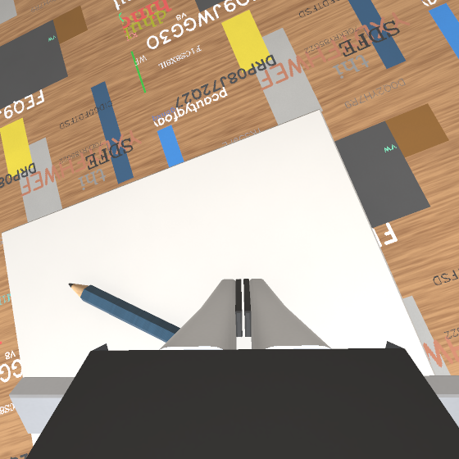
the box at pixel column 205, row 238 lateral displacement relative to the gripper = left: 1.7 centimeters
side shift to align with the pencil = left: 5.2 centimeters
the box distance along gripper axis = 1.9 centimeters
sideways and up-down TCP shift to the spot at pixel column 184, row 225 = left: 2.8 centimeters, up: 2.0 centimeters
